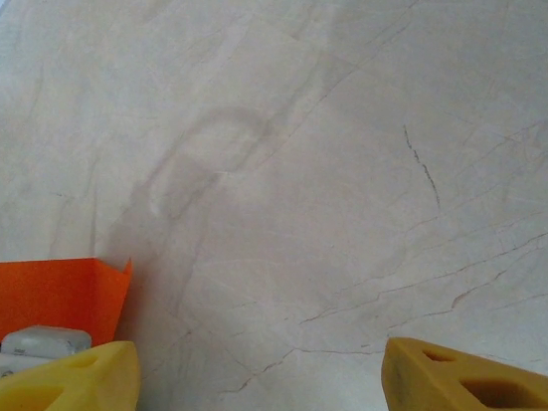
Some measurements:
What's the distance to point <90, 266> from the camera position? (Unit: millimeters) 310 mm.
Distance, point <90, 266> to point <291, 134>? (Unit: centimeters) 19.9 cm.
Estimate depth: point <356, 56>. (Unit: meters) 0.220 m.
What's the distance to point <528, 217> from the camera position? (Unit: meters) 0.175 m.
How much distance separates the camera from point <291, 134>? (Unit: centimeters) 23.8 cm.
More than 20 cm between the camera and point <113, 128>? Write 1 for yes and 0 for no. 1
